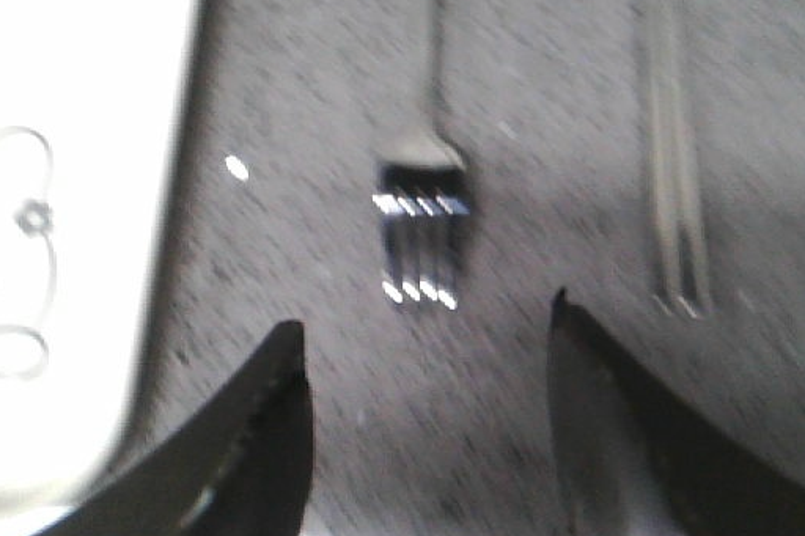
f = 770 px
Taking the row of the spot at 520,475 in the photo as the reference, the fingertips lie above it.
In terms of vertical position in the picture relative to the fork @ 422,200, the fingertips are further down.
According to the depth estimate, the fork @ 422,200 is 8.8 in from the camera.
